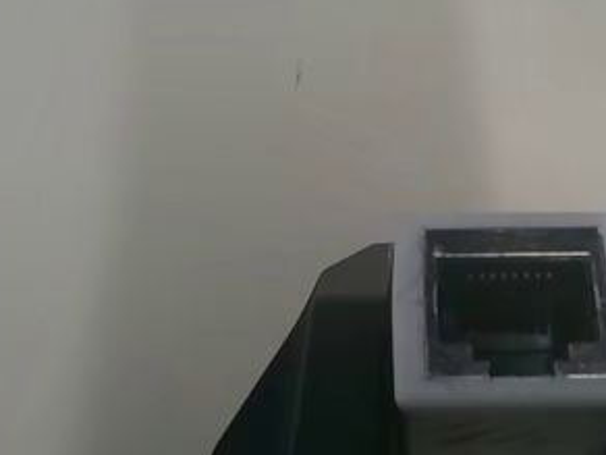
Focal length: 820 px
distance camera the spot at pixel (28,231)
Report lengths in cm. 12.3 centimetres.
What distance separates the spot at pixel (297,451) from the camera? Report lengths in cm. 6.3 centimetres.
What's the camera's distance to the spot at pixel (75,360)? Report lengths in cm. 11.4 centimetres.
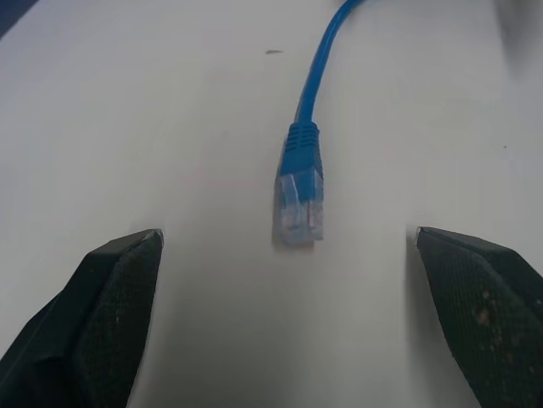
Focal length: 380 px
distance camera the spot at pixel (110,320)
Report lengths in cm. 6.7 centimetres.
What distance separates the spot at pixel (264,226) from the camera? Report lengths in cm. 10.9 centimetres.
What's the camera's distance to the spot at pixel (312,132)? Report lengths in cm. 11.2 centimetres.
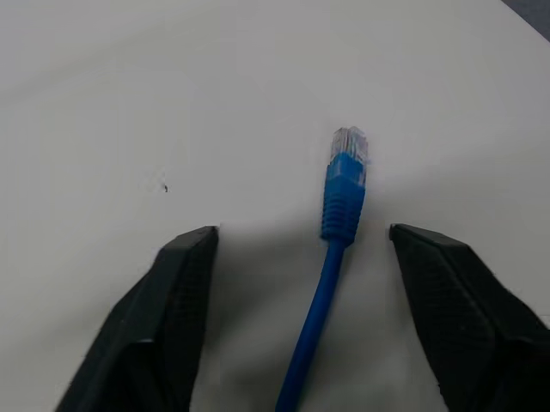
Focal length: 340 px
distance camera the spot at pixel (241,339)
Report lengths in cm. 9.1 centimetres.
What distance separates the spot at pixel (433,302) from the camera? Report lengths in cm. 7.6 centimetres.
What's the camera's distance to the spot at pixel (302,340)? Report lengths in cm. 8.8 centimetres.
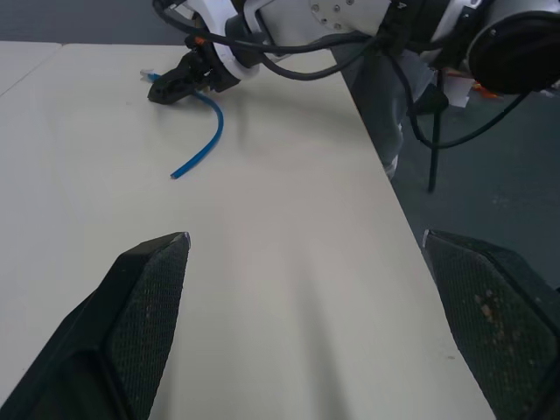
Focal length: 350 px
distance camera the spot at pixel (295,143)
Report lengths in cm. 34.7 centimetres.
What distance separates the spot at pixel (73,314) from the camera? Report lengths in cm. 6.2 centimetres.
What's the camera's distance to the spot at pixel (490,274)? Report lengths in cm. 7.2 centimetres.
